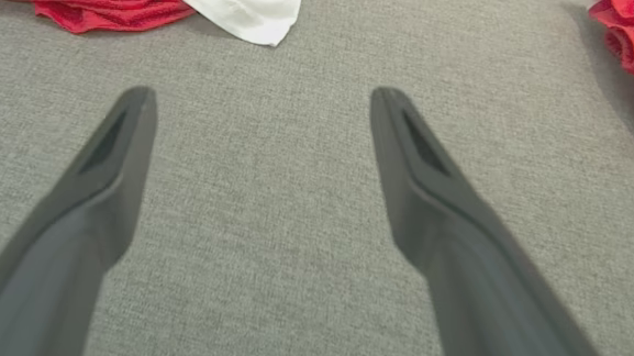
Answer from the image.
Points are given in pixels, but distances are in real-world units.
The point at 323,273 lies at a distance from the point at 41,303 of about 16.6 cm.
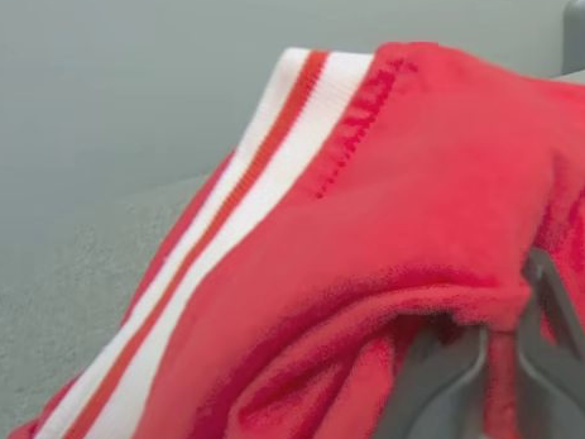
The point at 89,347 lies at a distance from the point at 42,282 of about 7.0 cm.
